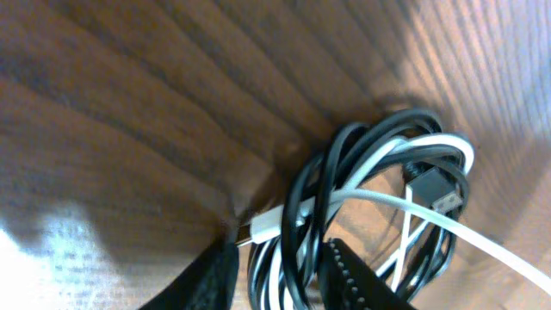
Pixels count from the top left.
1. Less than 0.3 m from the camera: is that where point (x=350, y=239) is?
Yes.
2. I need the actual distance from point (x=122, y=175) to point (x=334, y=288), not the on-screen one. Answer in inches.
approx 2.6 in
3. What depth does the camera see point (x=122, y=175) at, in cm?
I'd say 6.7 cm.
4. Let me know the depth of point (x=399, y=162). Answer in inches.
Around 4.2 in.
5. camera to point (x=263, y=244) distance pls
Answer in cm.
I'd say 9.8 cm.
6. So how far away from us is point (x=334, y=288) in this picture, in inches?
3.2 in.
